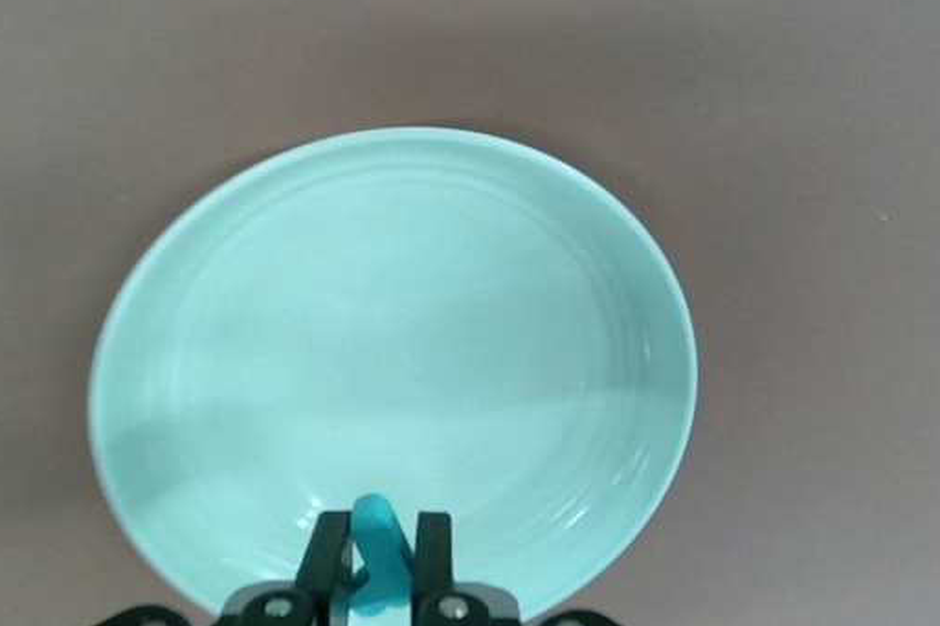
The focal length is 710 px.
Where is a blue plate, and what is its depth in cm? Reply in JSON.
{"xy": [419, 316], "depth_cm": 24.0}
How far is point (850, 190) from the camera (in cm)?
24.8
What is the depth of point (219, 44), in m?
0.21
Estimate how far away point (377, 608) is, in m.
0.15
